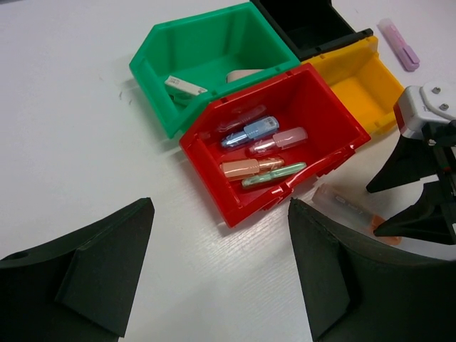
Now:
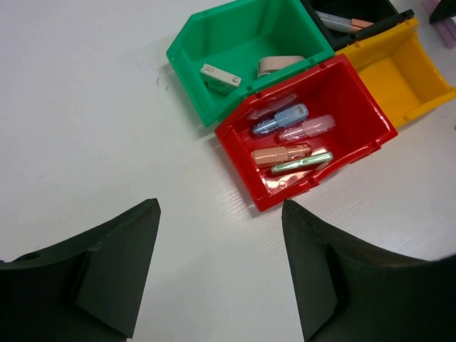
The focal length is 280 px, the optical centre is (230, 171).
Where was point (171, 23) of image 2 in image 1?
[137, 41]
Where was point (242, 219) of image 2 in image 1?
[211, 238]
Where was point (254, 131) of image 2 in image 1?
[223, 144]
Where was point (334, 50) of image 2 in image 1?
[300, 60]
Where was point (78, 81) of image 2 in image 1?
[31, 94]
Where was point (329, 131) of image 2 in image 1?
[301, 144]
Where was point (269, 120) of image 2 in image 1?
[238, 132]
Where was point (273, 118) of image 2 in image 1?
[243, 131]
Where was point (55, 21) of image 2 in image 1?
[12, 36]
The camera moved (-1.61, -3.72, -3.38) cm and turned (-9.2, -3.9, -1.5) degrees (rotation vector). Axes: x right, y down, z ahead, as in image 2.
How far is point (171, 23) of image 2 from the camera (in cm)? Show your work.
Match in image 1: (137, 41)
Lens distortion: small
With the camera's turn undone = (137, 41) rotated by (9.2, 3.9, 1.5) degrees = (154, -17)
Parallax in y = -17 - 23 = -40 px
Pixels from centre = -17 - 171 = -188 px
Depth = (focal length × move down - pixels from centre × move ahead) / parallax = (280 × (-3.72) - (-188) × (-3.38)) / (-40) = (-1041.6 - 635.44) / (-40) = -1677.04 / (-40) = 41.9 cm
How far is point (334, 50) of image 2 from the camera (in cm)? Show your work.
Match in image 1: (300, 60)
Lens distortion: small
With the camera's turn undone = (300, 60) rotated by (9.2, 3.9, 1.5) degrees = (331, 3)
Parallax in y = 3 - 50 = -47 px
Pixels from centre = 3 - 171 = -168 px
Depth = (focal length × move down - pixels from centre × move ahead) / parallax = (280 × (-3.72) - (-168) × (-3.38)) / (-47) = (-1041.6 - 567.84) / (-47) = -1609.44 / (-47) = 34.2 cm
